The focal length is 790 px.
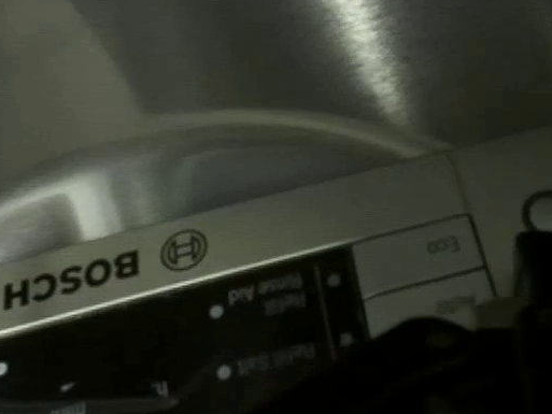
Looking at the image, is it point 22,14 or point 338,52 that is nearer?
point 338,52

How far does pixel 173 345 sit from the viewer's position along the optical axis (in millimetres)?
188

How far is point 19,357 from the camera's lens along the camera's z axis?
197 millimetres

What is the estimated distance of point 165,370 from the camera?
7.33 inches

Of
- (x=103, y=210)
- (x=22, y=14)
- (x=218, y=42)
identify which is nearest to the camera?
(x=103, y=210)

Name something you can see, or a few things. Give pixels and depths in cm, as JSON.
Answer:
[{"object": "small round silver button", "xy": [549, 212], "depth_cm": 17.9}]

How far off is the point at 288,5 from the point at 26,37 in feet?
0.311

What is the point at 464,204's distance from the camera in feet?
0.611

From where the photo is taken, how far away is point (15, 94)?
27.8 cm

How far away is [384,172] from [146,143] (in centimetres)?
8.5

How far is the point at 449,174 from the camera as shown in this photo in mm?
191

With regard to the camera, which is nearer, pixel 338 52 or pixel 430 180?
pixel 430 180

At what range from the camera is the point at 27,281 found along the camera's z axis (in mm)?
207

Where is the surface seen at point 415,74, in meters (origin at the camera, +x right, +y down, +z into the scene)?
(0.043, -0.041, 0.238)

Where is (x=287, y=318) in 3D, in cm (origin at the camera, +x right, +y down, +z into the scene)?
(0.3, 2.6, 18.4)

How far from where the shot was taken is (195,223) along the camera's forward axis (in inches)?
7.98

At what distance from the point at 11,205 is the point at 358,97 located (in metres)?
0.107

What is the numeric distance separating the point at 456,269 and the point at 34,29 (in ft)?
0.619
